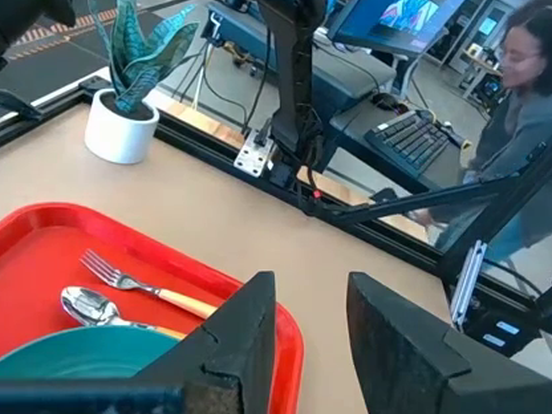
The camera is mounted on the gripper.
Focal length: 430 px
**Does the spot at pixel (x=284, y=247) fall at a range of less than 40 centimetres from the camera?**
no

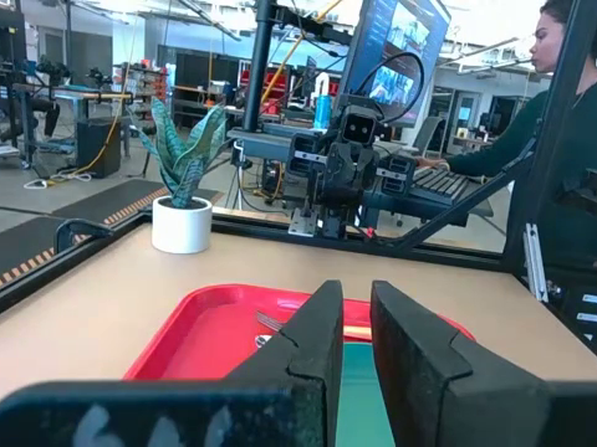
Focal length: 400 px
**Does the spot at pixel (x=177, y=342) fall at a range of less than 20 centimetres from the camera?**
no

